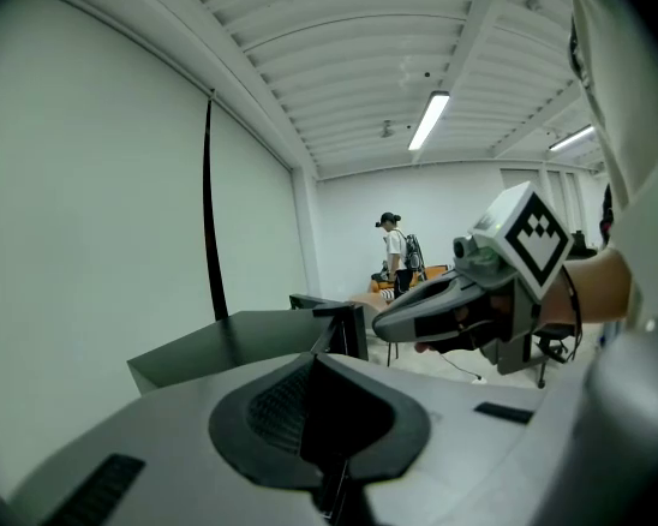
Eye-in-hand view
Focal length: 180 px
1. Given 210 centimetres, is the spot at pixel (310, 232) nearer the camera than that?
no
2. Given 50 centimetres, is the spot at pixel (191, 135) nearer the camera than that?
no
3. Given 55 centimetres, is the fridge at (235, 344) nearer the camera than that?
yes
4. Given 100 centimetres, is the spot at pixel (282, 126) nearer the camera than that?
no
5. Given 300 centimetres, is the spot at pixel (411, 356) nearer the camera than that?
yes
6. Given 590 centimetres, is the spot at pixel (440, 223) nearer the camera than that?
yes
